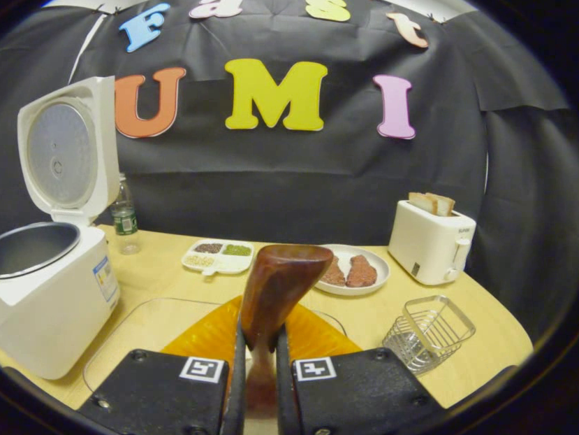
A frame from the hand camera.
What is the distance between the camera and the point at <417, 210> in millimeters? Digits only.

472

Need depth of the point at <89, 158> from the camera. In millimeters, please. Digits only.

196

In terms of depth, which comes first from the camera: the point at <250, 334> or the point at <441, 167>?

point at <250, 334>

What's the depth of the point at <165, 129> in this frame in millimeters? Digits only.

643

Could you estimate how far the point at <163, 80> is from the camera in millimeters? Digits only.

566

Distance of the point at <128, 197> from the lens in millimeters? Digits only.

439

Not the pixel distance, the real one: how far is the point at <417, 210> from the point at <128, 197> in millimeters? Digits only.

693

